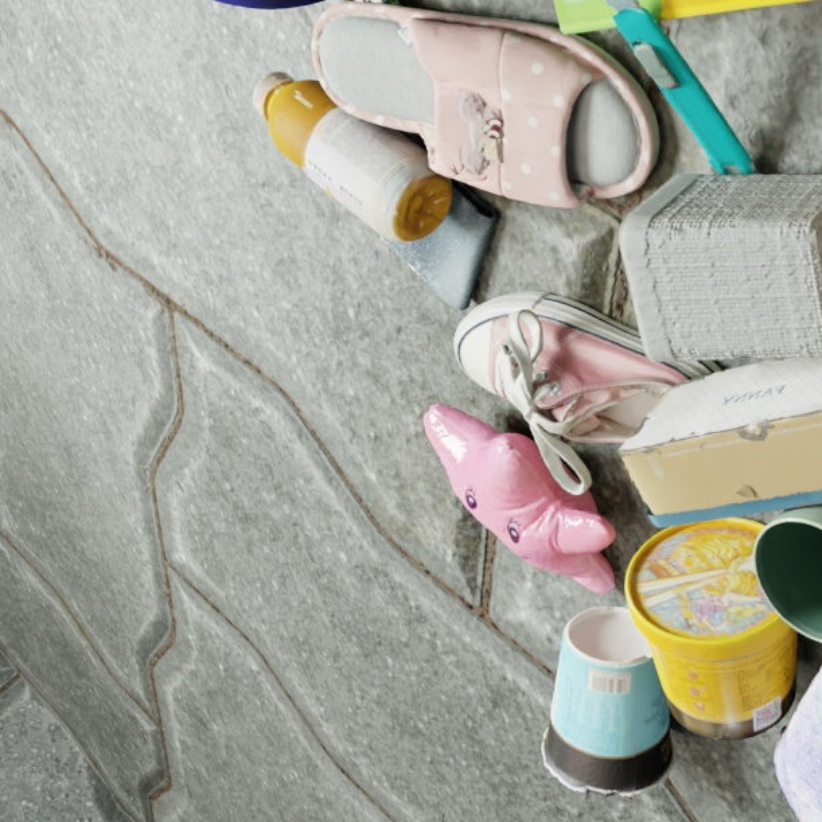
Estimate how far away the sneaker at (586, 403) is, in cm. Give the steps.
Edges: (495, 297), (630, 437)
Physical size across the view ≈ 13.6 cm
Apparent size = √((630 − 495)² + (437 − 297)²) = 194 px
Focal length ≈ 1230 px
Distance = focal length × physical size ÷ apparent size = 1230 × 13.6 ÷ 194 = 86.2 cm
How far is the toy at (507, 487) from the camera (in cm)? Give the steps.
Edges: (427, 409), (614, 585)
Physical size across the view ≈ 19.9 cm
Apparent size = √((614 − 427)² + (585 − 409)²) = 257 px
Distance = focal length × physical size ÷ apparent size = 1230 × 19.9 ÷ 257 = 95.2 cm
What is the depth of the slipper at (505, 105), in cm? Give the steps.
Edges: (314, 70), (658, 138)
Physical size across the view ≈ 23.0 cm
Apparent size = √((658 − 314)² + (138 − 70)²) = 351 px
Distance = focal length × physical size ÷ apparent size = 1230 × 23.0 ÷ 351 = 80.6 cm
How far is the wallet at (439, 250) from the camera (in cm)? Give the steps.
Edges: (390, 240), (461, 310)
Physical size across the view ≈ 7.6 cm
Apparent size = √((461 − 390)² + (310 − 240)²) = 100 px
Distance = focal length × physical size ÷ apparent size = 1230 × 7.6 ÷ 100 = 93.5 cm
